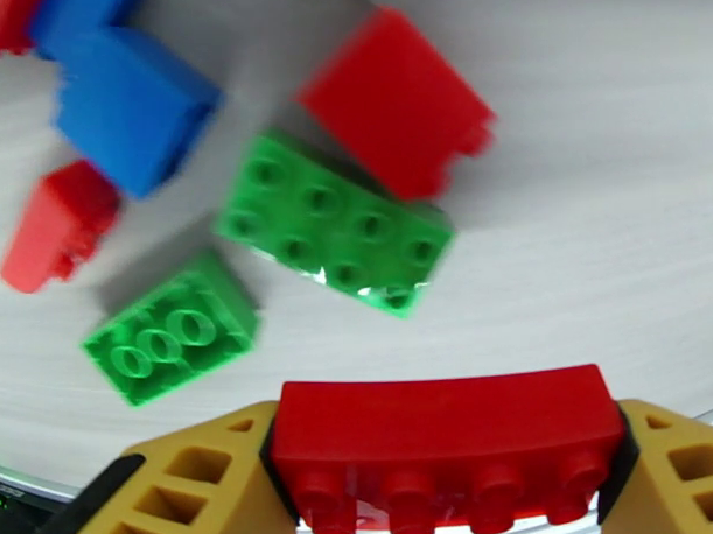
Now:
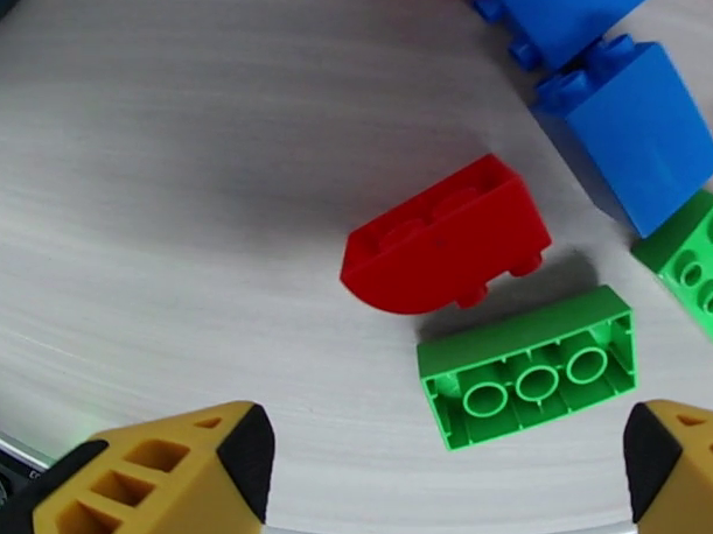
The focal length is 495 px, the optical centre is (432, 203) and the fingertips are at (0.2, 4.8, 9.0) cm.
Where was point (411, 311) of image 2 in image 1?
[34, 289]
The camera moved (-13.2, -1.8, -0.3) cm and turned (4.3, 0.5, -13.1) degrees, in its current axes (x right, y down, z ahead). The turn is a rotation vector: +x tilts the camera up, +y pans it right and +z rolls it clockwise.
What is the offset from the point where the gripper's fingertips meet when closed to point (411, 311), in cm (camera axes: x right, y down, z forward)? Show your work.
Same point in image 1: (34, 289)
Lens distortion: too large to triangulate
Depth by eye ≈ 11.5 cm
Right of the camera = (x - centre x) * depth / focal length = (411 - 432) * 11.5 / 495 = -0.5 cm
Down from the camera = (y - centre y) * depth / focal length = (311 - 203) * 11.5 / 495 = 2.5 cm
From the fingertips = (right, down, depth) - fingertips = (-0.5, 2.5, 11.5) - (0.2, 4.8, 9.0) = (-0.7, -2.3, 2.5) cm
Between the fingers? no
